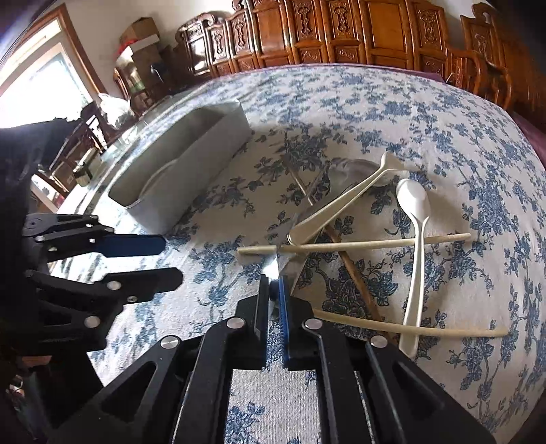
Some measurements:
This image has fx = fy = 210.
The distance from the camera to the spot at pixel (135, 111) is 1283 millimeters.
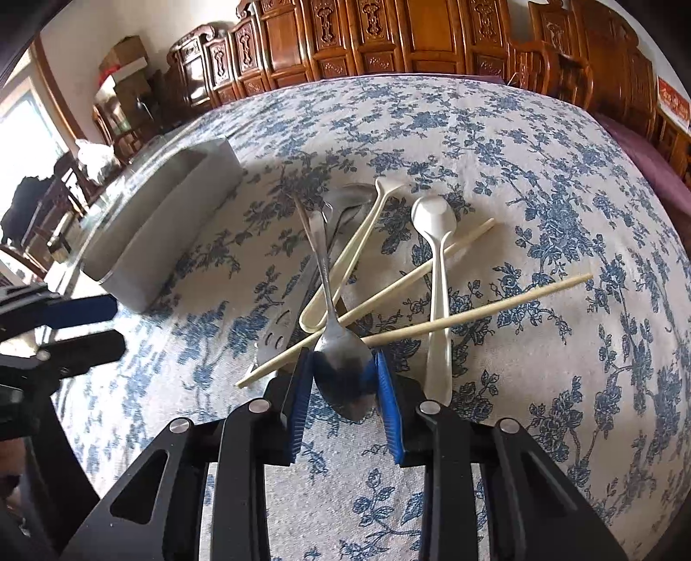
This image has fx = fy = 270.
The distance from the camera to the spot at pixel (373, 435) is 113 millimeters.
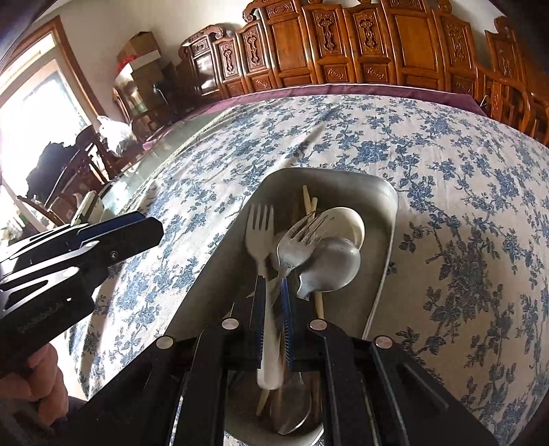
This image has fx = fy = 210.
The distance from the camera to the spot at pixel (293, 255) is 155 millimeters.
